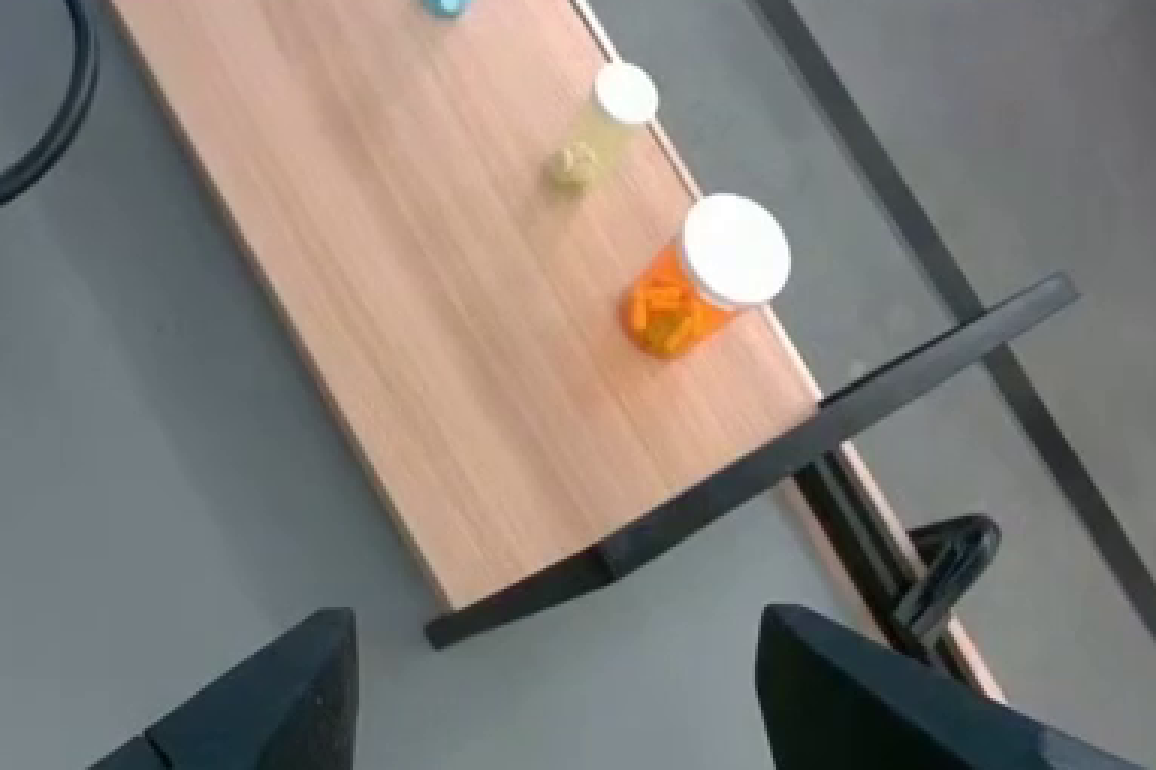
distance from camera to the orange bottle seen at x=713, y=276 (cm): 36
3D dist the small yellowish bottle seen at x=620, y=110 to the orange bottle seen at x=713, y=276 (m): 0.07
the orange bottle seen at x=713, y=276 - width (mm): 36
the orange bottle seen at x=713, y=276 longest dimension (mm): 74
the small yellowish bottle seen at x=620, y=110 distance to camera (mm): 374
